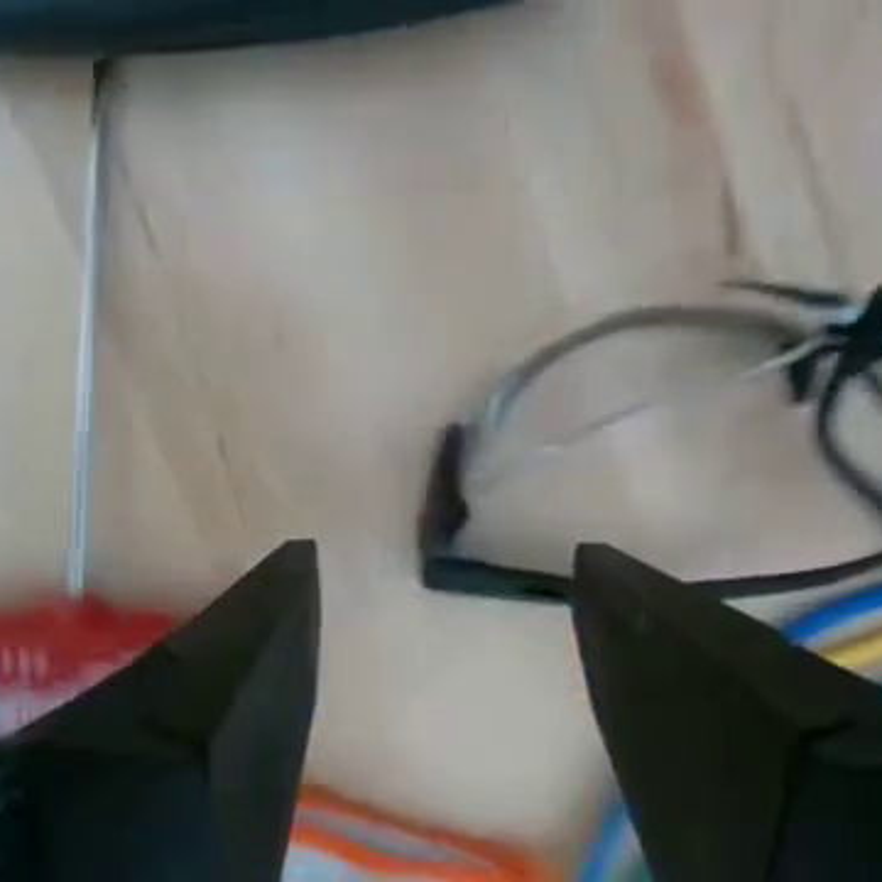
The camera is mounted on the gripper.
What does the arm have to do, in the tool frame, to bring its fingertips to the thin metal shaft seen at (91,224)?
left 6.2 centimeters; up 4.3 centimeters; forward 5.1 centimeters
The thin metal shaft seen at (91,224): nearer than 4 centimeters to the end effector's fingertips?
no
